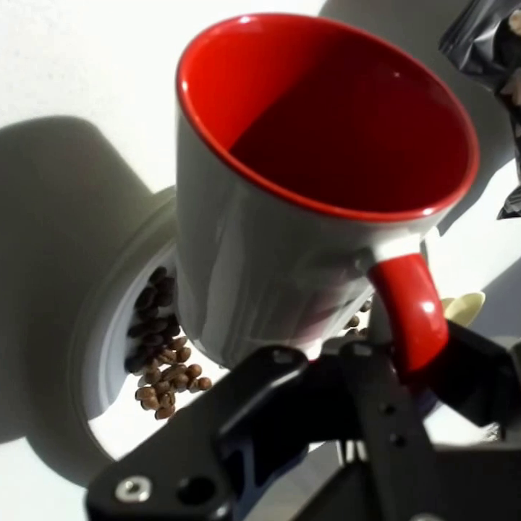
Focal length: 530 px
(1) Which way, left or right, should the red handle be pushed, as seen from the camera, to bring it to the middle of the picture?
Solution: left
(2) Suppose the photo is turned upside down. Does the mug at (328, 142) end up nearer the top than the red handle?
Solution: no
